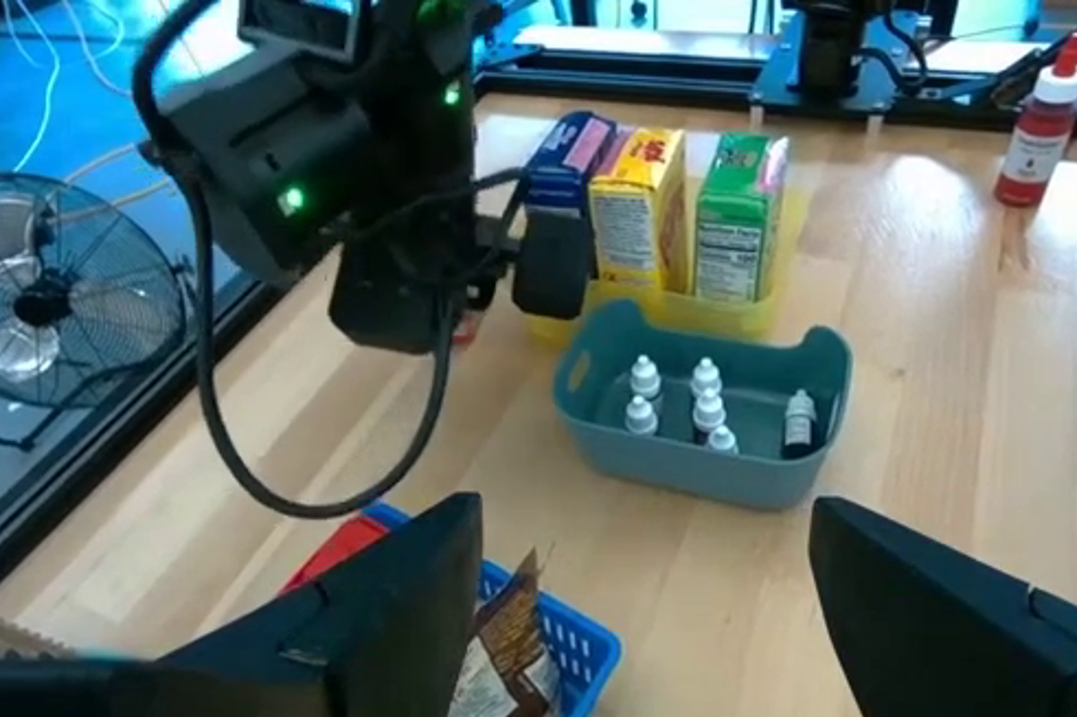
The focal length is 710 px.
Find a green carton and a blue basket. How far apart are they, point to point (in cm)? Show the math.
Green carton: pixel (740, 196), depth ≈ 38.5 cm
Blue basket: pixel (584, 645), depth ≈ 30.8 cm
Gap across the image ≈ 23.4 cm
Depth gap = 38.5 − 30.8 = 7.7 cm
Straight-line distance = √(gap across the image² + depth gap²) = √(23.4² + 7.7²) = 24.6 cm
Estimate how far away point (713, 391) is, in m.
0.396
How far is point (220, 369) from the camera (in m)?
0.537
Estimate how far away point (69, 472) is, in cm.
46.6
